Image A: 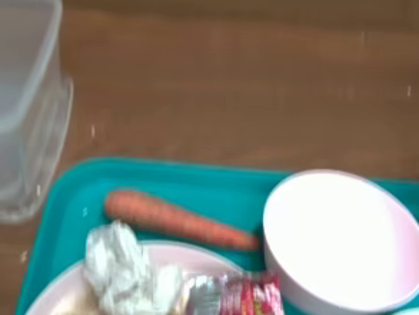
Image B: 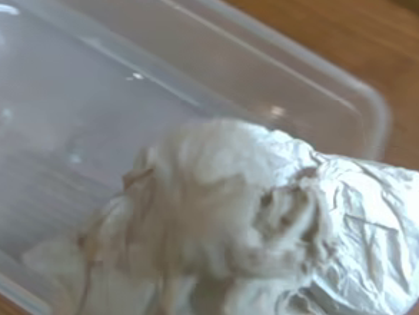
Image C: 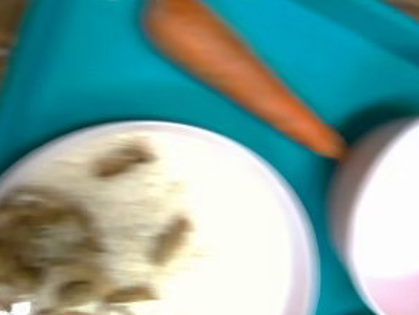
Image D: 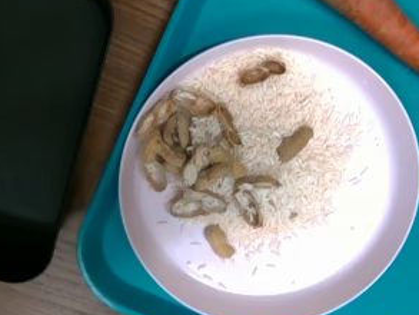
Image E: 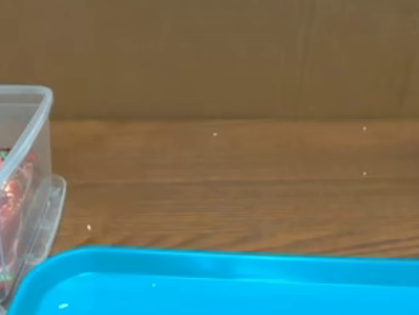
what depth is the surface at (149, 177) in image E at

~48.6 centimetres

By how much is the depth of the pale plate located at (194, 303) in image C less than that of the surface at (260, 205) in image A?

15.8 centimetres

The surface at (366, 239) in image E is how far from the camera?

~40.8 centimetres

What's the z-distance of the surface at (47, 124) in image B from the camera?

~33.0 centimetres

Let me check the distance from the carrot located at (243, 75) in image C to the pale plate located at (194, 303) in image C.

~12.6 centimetres

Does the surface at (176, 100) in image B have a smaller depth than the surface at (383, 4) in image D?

no

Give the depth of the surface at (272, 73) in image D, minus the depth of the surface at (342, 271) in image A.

-8.1 centimetres

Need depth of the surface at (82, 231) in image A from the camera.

~36.4 centimetres

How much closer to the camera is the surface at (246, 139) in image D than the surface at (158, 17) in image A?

32.7 centimetres

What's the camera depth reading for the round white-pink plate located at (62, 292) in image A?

~31.2 centimetres

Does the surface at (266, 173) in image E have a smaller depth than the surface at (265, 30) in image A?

yes

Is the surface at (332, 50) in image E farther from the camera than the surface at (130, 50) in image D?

yes

